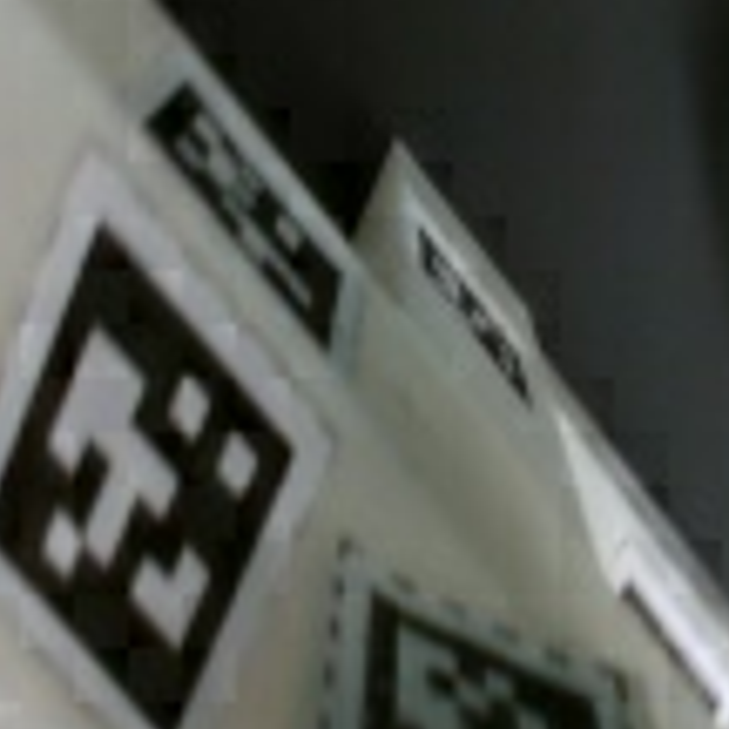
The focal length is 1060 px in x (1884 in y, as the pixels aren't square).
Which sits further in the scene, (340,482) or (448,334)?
(448,334)

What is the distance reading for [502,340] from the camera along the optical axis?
16.3 centimetres

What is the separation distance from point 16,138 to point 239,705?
3.3cm

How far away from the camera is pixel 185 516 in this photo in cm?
9.4

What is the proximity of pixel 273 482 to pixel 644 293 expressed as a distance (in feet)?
0.39

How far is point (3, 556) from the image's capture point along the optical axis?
0.308 feet

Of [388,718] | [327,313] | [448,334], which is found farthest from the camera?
[448,334]

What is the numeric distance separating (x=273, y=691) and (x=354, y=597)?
1.3 centimetres

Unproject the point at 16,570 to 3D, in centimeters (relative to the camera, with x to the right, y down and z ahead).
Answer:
(-3.0, 1.0, 9.4)

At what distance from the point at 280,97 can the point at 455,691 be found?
0.12 meters

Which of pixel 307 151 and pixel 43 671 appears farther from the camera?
pixel 307 151

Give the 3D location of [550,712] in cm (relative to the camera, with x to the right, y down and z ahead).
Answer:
(1.5, 1.6, 8.5)

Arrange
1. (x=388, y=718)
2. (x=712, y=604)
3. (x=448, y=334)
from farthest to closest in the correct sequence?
(x=712, y=604), (x=448, y=334), (x=388, y=718)

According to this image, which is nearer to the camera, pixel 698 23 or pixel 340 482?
pixel 340 482

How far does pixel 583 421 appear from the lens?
0.19m

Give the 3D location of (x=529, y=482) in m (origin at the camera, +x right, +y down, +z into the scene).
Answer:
(0.018, 0.007, 0.113)

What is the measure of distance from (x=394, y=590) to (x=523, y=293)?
10.9cm

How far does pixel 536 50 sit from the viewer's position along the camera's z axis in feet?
0.61

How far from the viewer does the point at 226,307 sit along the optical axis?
0.09 metres

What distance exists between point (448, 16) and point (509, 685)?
0.11 m

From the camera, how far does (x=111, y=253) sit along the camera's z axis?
9.0 cm

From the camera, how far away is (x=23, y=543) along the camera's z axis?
3.69 inches

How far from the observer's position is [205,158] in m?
0.10
